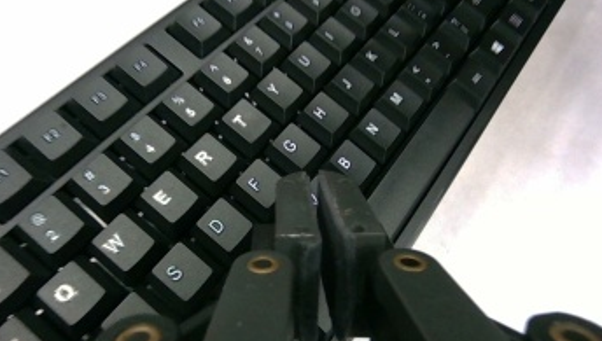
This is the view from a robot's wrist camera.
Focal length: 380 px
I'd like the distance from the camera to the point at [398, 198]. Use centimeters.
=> Depth: 14.0cm.
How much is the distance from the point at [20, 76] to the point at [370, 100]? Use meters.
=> Approximately 0.139m.
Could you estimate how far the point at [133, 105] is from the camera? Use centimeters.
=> It's roughly 12.8cm from the lens.
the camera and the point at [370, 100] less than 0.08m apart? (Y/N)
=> N
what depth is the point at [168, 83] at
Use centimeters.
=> That's 13.6cm.
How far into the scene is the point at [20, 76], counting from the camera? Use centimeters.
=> 14.4cm.
